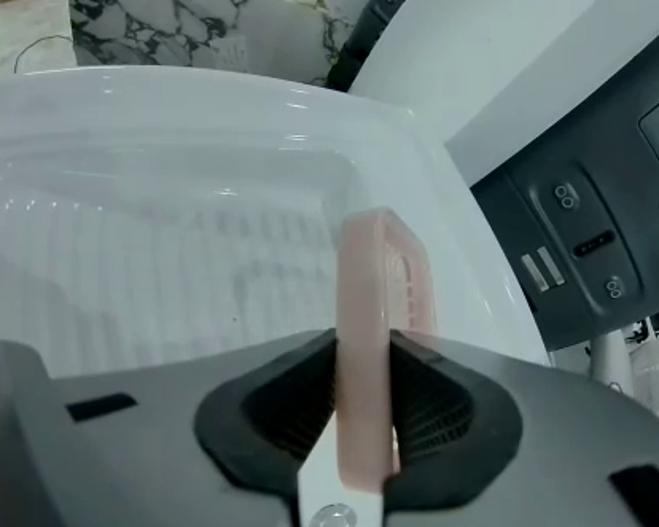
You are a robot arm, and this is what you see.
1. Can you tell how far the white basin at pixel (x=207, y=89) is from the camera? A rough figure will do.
0.15 m
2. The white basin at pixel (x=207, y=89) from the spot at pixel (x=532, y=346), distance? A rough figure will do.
0.37 m
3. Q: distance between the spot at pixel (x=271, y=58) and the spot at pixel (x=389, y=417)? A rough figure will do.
0.51 m
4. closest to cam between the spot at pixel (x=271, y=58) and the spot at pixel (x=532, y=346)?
the spot at pixel (x=532, y=346)
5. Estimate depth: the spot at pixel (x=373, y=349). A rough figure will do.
0.11 m
